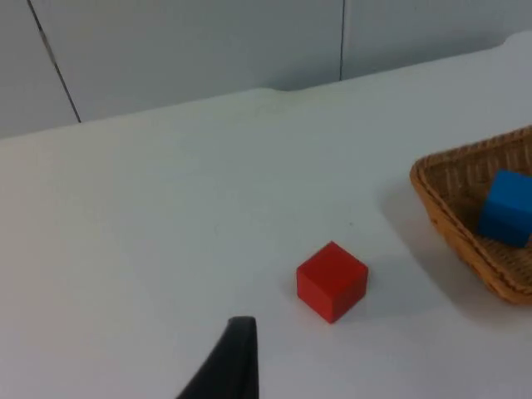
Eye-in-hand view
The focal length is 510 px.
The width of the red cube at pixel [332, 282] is 0.06 m.
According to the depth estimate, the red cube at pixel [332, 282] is 0.46 m from the camera.
